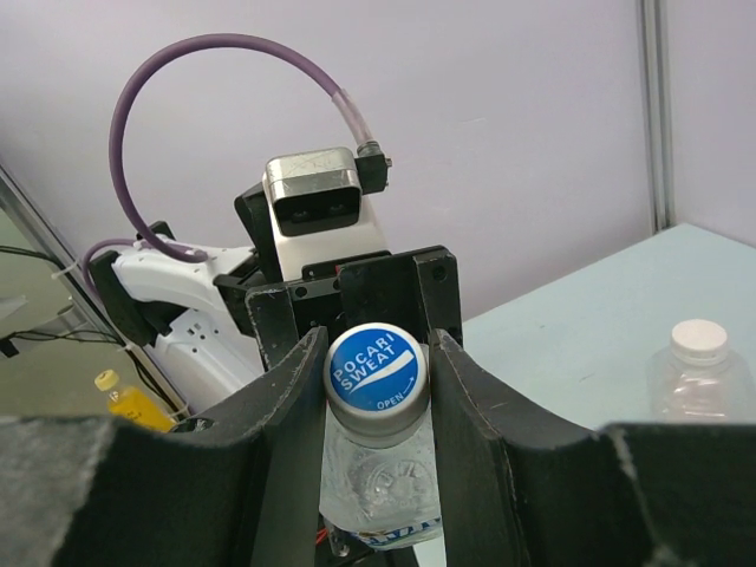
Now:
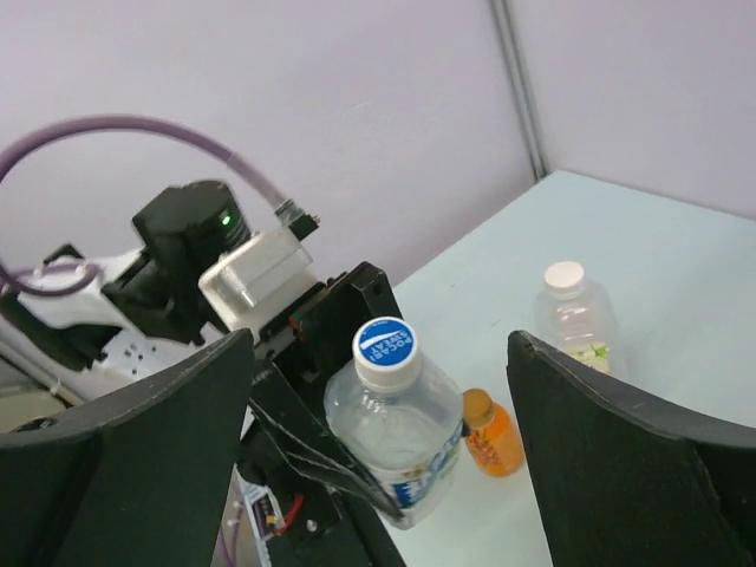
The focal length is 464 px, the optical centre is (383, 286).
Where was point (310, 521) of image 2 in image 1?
[344, 546]
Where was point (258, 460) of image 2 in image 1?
hidden
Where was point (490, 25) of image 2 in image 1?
[637, 54]
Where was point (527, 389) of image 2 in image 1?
on the gripper
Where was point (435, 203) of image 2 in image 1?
[538, 236]
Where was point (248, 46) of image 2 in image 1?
[378, 43]
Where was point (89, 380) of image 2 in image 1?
[161, 344]
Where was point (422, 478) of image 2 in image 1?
moved
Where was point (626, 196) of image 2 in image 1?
out of view
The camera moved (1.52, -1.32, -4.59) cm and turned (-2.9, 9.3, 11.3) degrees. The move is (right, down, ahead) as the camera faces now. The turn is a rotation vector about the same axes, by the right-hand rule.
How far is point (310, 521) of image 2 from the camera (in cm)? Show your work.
Match in image 1: (344, 546)
Lens distortion: small
Without the rotation = (344, 546) rotated by (2.9, -9.3, -11.3) degrees = (319, 530)
Disparity in x = 319 - 310 = 9 px, too small to triangulate
Estimated depth: about 61.2 cm
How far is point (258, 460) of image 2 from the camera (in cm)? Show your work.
Match in image 1: hidden, so can't triangulate
Estimated depth: about 57.9 cm
